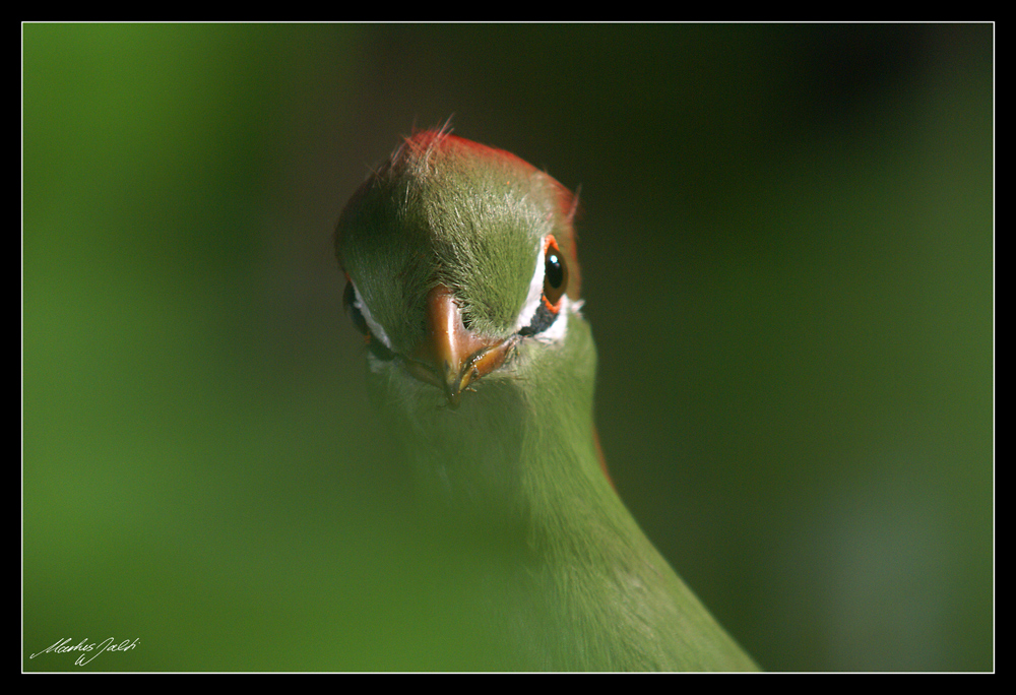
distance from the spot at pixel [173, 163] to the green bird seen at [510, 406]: 0.053 m.
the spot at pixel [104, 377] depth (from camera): 0.082 m.
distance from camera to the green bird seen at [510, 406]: 0.101 m.
